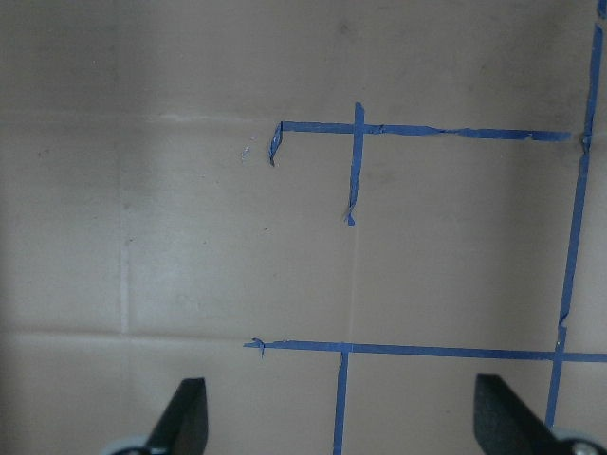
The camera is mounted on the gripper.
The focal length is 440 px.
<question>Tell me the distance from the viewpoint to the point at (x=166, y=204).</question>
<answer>47.7cm.</answer>
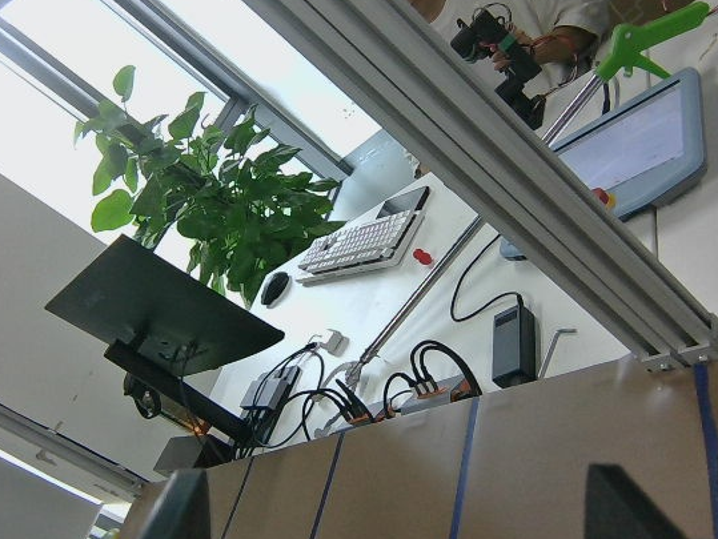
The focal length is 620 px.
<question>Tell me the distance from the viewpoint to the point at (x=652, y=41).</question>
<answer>84.3cm.</answer>
